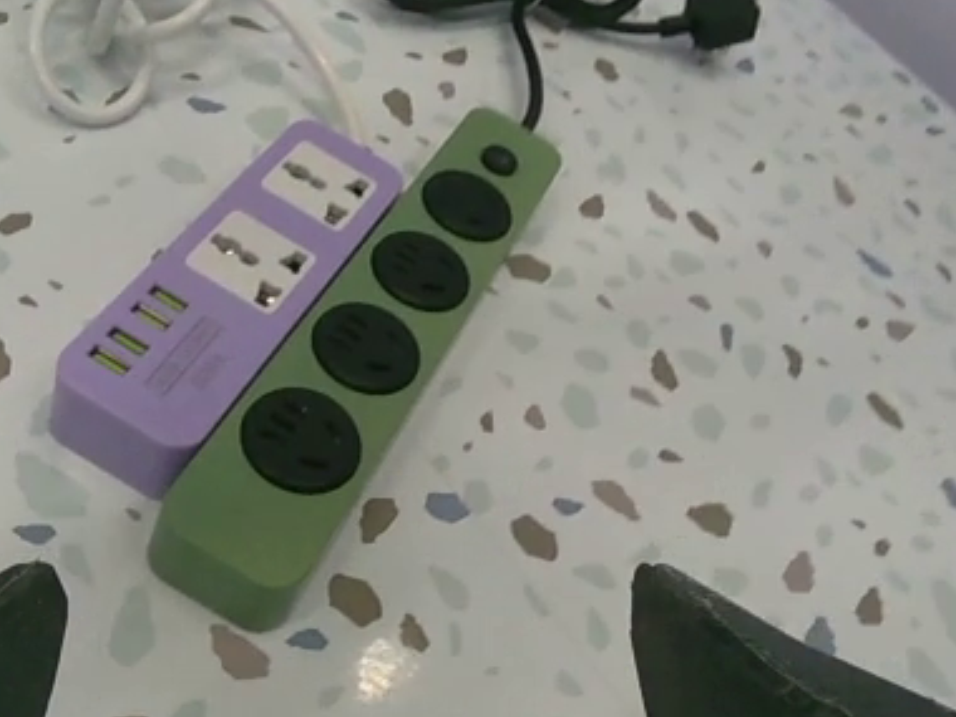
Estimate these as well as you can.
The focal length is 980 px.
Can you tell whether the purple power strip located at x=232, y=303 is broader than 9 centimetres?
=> no
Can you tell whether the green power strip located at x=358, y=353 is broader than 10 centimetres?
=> no
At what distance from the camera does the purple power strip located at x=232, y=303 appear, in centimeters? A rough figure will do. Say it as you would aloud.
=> thirty-one centimetres
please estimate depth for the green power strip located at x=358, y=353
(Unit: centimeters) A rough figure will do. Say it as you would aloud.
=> thirty-two centimetres
